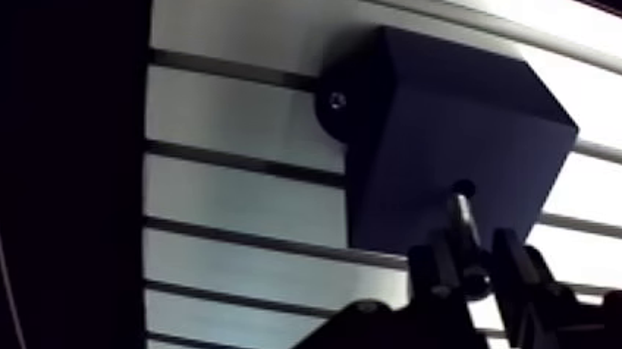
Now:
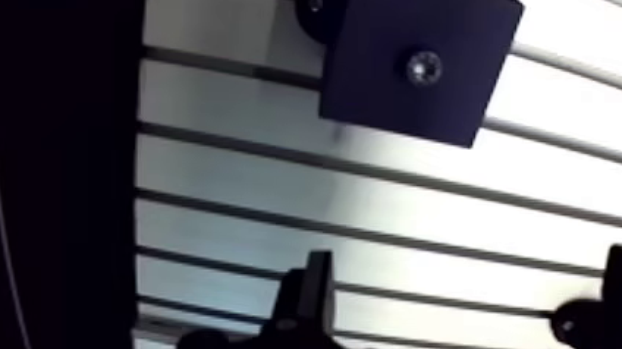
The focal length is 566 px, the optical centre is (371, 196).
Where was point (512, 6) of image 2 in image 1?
[567, 129]
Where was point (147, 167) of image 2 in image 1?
[155, 260]
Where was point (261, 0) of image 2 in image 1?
[275, 92]
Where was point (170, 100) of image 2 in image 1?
[179, 195]
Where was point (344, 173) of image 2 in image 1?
[367, 266]
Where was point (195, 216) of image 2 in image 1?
[208, 305]
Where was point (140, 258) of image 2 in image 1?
[151, 343]
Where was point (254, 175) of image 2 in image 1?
[270, 268]
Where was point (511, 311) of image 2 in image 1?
out of view
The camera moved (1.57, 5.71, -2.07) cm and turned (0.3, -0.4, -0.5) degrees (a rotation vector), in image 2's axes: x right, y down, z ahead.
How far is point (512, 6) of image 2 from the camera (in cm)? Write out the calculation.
In image 1: (567, 129)
Lens distortion: too large to triangulate
Depth by eye ≈ 22.5 cm
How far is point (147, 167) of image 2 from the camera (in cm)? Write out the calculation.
In image 1: (155, 260)
Lens distortion: too large to triangulate
Depth by eye ≈ 34.0 cm
